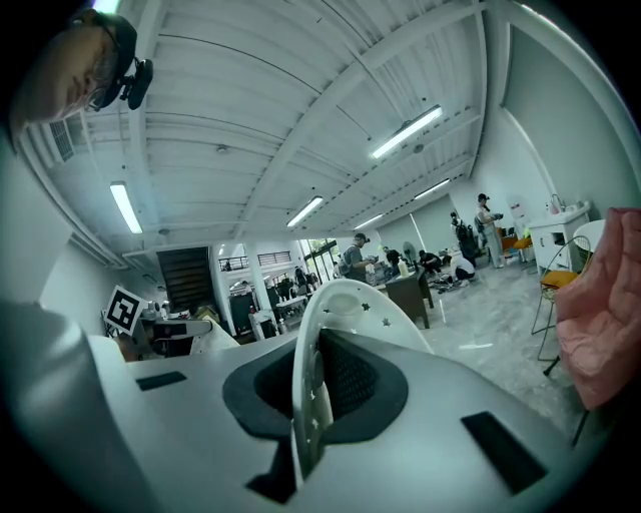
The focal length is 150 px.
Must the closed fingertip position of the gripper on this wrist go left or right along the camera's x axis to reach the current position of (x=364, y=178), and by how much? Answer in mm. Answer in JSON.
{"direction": "right", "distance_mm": 1062}

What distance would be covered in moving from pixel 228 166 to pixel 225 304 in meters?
3.213

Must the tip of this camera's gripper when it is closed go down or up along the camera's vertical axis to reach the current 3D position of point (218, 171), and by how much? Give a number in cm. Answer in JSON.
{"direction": "up", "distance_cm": 127.5}

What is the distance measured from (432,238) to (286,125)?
520.9 centimetres

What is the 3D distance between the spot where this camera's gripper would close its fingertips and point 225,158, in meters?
2.428

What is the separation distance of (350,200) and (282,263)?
3004mm

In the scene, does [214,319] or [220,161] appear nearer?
[220,161]

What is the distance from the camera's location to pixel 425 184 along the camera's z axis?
3.894 meters

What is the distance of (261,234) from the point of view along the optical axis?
14.257 ft

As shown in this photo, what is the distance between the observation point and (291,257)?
5397mm

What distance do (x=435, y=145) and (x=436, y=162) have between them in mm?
924

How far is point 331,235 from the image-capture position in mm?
5173

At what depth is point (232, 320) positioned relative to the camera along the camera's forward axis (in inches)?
134.92

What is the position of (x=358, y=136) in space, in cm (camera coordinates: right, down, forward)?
(63.5, -185.0, 198.4)

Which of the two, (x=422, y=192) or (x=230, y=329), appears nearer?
(x=230, y=329)

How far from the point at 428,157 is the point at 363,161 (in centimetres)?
192.2

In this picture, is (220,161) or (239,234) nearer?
(220,161)

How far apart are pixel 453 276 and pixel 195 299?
7.417 m

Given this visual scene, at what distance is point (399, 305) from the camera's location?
202.9 centimetres

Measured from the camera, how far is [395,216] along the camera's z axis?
5017mm

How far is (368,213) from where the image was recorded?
5.045 meters

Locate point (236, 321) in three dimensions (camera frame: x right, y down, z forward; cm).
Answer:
(-206.1, 170.3, 342.8)

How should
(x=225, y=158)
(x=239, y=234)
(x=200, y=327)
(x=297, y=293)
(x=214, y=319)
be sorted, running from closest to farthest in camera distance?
(x=200, y=327) → (x=225, y=158) → (x=214, y=319) → (x=239, y=234) → (x=297, y=293)

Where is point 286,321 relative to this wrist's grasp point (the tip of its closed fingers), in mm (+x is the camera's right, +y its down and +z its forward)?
(-871, 1860, 3994)

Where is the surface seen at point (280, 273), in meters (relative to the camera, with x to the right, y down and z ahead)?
(-1.261, 0.636, 5.109)

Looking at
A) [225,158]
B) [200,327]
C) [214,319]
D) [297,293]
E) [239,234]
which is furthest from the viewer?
[297,293]

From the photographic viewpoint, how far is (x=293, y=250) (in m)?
5.460
